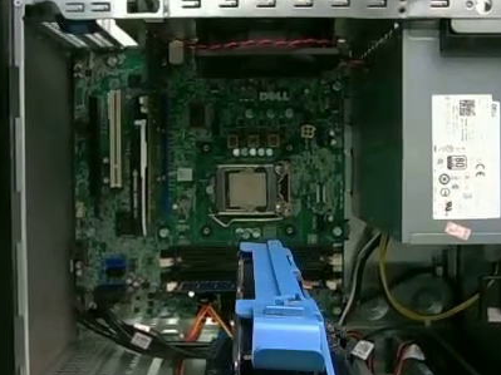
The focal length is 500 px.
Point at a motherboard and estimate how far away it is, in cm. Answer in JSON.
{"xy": [197, 164], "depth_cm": 44.9}
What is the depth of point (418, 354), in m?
0.394
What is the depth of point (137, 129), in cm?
38.2
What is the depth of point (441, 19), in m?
0.299
